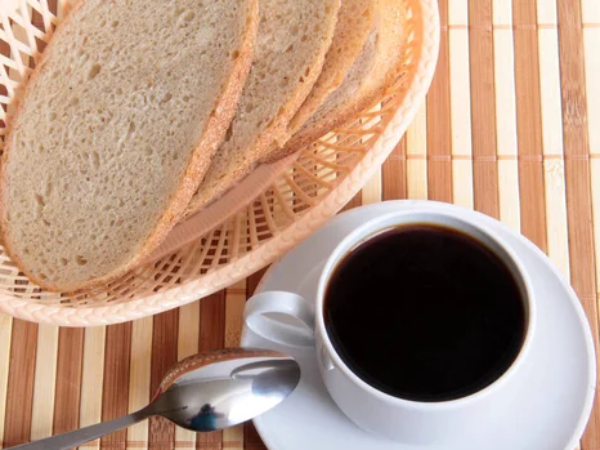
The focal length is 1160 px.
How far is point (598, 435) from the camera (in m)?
0.45
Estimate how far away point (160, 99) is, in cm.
45.8
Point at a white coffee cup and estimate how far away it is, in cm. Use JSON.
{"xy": [368, 396], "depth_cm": 38.2}
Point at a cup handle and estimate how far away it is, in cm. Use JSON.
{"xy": [278, 326], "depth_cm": 41.4}
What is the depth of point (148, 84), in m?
0.46
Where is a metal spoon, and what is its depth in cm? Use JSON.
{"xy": [174, 399], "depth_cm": 44.5}
